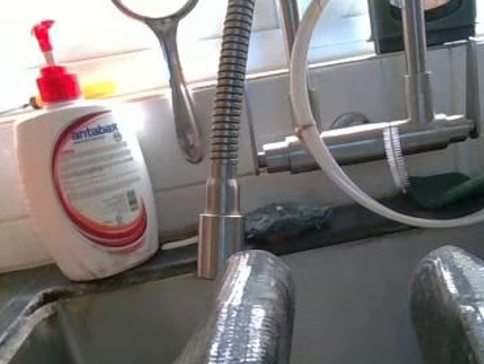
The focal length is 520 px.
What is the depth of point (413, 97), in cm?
42.7
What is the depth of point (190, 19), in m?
0.45
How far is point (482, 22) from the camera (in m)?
0.47
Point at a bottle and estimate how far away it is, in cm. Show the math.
Location: (88, 189)
Opposite edges: (40, 23), (112, 274)
Apparent size = sqrt((112 - 40)**2 + (274 - 23)**2) = 261 px
True size ~ 19.3 cm
Depth = focal length * true size / apparent size = 520 * 19.3 / 261 = 38.5 cm
